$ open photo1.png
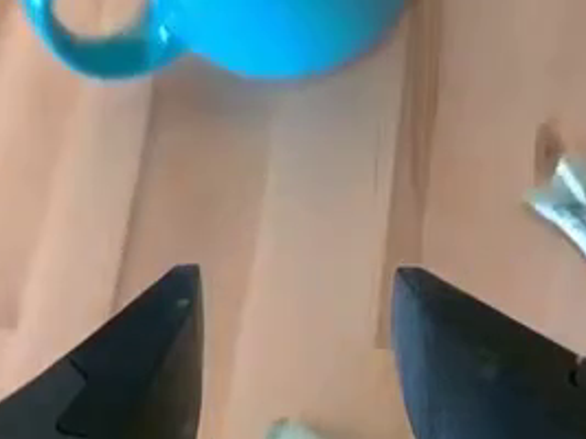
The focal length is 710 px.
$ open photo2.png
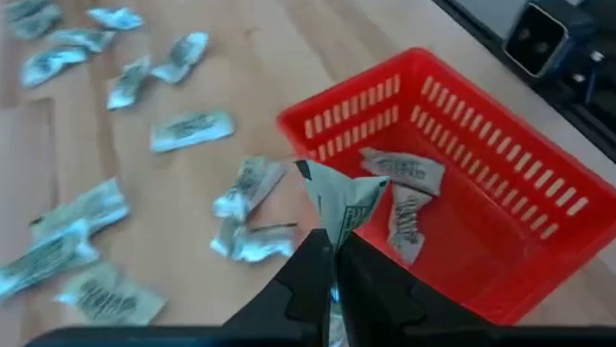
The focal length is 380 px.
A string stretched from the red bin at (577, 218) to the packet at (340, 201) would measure 0.165 m.
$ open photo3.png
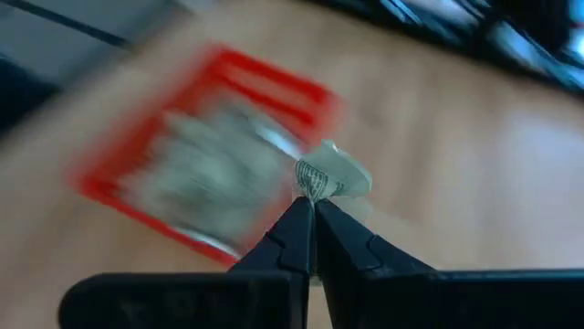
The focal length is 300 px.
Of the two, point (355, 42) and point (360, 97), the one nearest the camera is point (360, 97).
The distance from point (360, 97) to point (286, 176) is 0.134 m.
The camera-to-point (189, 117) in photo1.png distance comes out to 0.272 m.
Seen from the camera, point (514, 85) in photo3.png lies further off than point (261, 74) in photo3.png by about 0.076 m.
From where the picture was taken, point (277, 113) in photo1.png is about 0.262 m away.
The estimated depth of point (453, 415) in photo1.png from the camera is 0.087 m.
